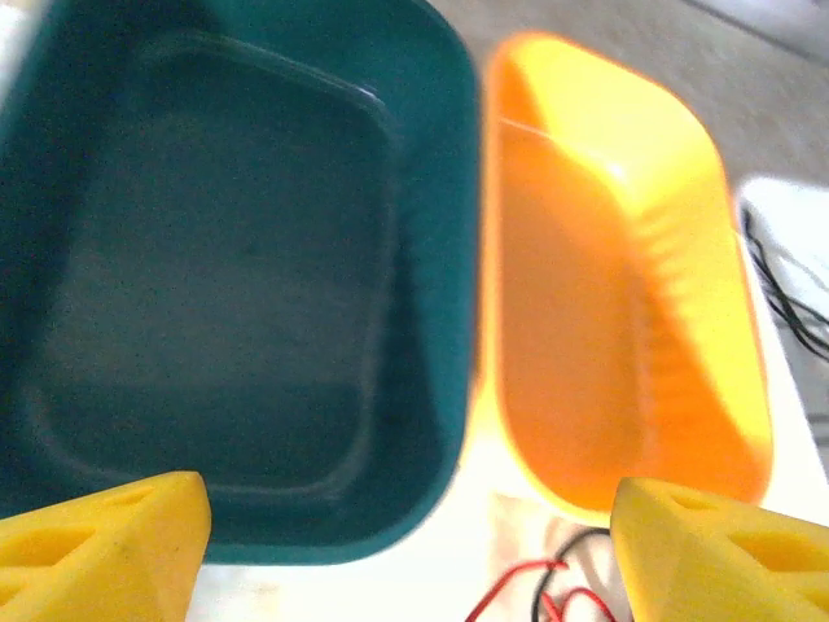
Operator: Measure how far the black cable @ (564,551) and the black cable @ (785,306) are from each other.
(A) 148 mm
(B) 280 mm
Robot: B
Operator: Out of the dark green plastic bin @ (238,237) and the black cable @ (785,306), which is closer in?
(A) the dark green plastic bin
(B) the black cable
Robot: A
